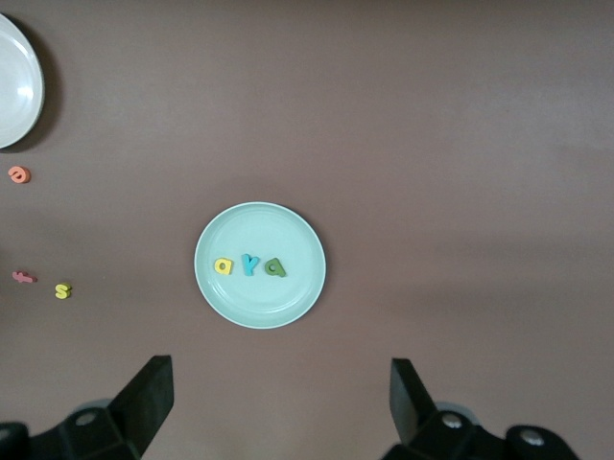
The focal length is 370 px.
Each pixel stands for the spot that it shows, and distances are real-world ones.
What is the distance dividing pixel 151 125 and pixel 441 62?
427mm

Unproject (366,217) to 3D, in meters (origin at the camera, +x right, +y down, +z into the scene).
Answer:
(0.086, -0.022, 0.558)

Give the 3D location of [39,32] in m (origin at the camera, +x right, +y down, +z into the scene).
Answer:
(-0.389, -0.288, 0.532)

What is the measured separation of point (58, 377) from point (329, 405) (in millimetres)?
474

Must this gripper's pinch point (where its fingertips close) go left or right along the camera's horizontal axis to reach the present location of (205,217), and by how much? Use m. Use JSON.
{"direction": "left", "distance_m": 0.149}

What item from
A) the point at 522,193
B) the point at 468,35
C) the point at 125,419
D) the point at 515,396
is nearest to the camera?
the point at 125,419

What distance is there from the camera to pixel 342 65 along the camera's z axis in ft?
1.703

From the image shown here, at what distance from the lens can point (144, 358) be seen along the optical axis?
625 mm

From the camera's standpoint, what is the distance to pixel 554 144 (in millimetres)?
524

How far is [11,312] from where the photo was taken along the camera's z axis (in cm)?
62.0

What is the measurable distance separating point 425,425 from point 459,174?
49.2 centimetres

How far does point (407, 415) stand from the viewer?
0.122 metres

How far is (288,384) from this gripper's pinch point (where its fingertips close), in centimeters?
49.7

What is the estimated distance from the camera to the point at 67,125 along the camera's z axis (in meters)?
0.556

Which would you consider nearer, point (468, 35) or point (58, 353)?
point (468, 35)

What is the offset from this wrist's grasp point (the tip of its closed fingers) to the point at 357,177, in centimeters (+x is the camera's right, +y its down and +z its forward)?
(8.1, -13.9, 38.4)

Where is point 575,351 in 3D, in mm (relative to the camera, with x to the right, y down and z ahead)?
(420, 189, 580)

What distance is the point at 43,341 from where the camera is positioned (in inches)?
24.73

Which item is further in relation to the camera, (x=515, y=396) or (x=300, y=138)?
(x=515, y=396)

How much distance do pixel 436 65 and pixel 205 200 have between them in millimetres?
385

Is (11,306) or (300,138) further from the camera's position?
(11,306)

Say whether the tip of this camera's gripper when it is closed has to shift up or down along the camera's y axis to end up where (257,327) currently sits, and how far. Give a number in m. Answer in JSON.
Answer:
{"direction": "down", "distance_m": 0.089}

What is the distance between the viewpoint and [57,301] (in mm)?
613

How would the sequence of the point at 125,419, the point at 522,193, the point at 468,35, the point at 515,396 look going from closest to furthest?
1. the point at 125,419
2. the point at 468,35
3. the point at 522,193
4. the point at 515,396

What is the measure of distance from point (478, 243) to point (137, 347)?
0.575m

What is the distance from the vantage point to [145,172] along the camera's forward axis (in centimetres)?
56.4

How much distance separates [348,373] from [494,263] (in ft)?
0.948
